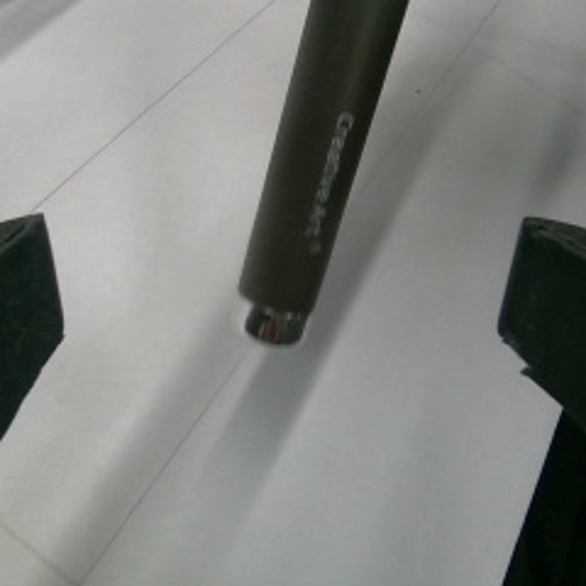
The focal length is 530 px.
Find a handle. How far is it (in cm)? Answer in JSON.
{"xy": [313, 172], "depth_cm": 10.3}
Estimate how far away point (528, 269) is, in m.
0.089
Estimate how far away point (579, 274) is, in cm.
7.8
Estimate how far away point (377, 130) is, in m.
0.241
